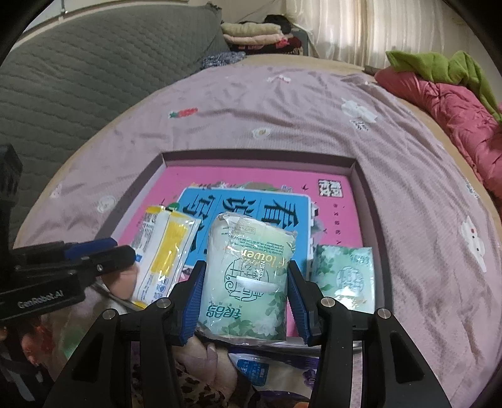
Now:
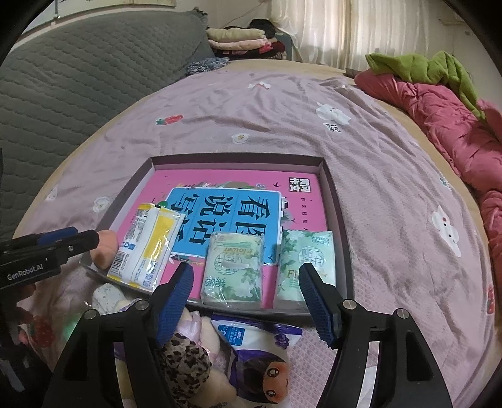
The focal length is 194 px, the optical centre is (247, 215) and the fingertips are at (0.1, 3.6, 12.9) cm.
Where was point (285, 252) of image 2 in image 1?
[320, 274]
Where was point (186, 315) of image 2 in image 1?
[200, 351]
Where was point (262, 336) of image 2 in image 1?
[289, 373]
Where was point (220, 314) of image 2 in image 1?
[240, 346]
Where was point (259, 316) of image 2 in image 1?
[284, 349]
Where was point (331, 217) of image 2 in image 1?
[366, 228]
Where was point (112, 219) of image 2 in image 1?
[116, 223]
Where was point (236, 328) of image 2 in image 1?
[258, 364]
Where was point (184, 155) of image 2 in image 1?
[198, 151]
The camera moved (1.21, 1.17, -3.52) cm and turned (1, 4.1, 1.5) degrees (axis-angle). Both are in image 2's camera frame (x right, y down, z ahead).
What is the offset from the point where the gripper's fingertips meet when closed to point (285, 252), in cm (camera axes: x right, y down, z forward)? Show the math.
Match in image 1: (320, 274)
Lens distortion: too large to triangulate
Depth by eye: about 17.3 cm
Right of the camera = (x - centre x) * depth / focal length = (285 - 247) * 17.3 / 194 = 3.4 cm
Down from the camera = (y - centre y) * depth / focal length = (252 - 215) * 17.3 / 194 = 3.3 cm
Offset = (right, down, depth) - fingertips = (3.4, 3.3, 17.3) - (0.1, 3.6, 12.9) = (3.3, -0.3, 4.4) cm
Between the fingers? no
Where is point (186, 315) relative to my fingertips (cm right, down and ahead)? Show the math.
Match in image 1: (200, 351)
Lens distortion: too large to triangulate
Depth by eye: about 13.2 cm
Right of the camera: about -4.7 cm
Down from the camera: about 7.8 cm
Offset = (right, down, depth) - fingertips = (-4.7, 7.8, 13.2) - (0.1, 3.6, 12.9) = (-4.8, 4.2, 0.3) cm
Between the fingers? no
